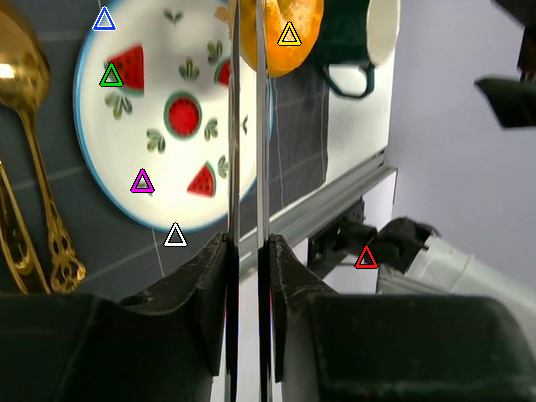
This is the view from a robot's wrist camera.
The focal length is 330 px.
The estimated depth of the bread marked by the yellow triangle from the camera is 22 cm.
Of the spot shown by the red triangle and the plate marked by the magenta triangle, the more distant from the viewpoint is the spot shown by the red triangle.
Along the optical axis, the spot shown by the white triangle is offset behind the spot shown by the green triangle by 8 cm.
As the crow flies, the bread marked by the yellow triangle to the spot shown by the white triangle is 20 cm.
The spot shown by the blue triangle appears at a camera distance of 22 cm.
